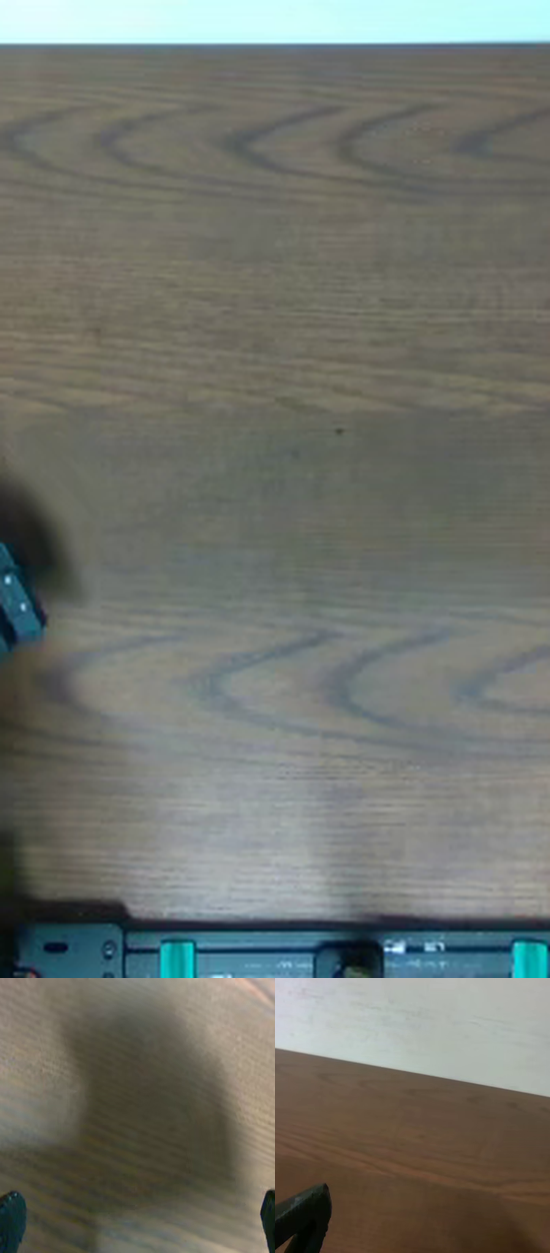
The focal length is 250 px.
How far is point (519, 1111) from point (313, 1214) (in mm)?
482

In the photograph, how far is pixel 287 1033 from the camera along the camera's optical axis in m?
0.680

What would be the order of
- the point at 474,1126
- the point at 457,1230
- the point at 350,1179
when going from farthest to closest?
the point at 474,1126, the point at 350,1179, the point at 457,1230

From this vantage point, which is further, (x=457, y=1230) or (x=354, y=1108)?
(x=354, y=1108)

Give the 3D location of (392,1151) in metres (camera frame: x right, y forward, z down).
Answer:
(-0.028, 0.371, 0.053)

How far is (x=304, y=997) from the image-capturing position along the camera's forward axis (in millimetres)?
617

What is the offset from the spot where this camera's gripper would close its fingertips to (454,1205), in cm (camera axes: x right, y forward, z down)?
(3.5, 19.8, 7.3)

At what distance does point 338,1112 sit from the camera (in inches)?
17.83

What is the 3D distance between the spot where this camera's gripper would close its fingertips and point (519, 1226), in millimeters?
222

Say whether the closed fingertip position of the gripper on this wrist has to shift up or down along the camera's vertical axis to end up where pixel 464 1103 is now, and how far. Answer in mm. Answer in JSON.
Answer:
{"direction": "up", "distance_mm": 59}

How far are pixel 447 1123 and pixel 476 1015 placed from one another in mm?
258

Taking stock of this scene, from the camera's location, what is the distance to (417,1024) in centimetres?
57.1

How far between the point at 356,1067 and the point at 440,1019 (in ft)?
0.775

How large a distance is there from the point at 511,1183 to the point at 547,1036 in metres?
0.356

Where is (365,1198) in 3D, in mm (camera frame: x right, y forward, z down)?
(-53, 300, 96)

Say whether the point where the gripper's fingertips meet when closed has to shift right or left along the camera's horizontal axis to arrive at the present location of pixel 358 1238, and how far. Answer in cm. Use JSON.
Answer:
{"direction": "left", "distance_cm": 6.8}

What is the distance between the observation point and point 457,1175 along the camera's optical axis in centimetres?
33.4

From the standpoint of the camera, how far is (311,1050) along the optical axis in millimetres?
687

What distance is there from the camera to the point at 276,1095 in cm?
49.3

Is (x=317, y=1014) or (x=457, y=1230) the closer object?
(x=457, y=1230)

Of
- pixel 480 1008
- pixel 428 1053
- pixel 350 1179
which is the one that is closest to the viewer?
pixel 350 1179

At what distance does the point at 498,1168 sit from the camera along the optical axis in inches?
13.62

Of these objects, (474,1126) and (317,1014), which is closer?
(474,1126)

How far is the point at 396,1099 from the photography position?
1.659 ft

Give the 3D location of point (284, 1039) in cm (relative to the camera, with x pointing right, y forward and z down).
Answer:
(-32.3, 69.2, -19.6)

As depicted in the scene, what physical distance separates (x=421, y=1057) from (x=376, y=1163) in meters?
0.340

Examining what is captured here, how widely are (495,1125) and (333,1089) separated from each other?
32.6 centimetres
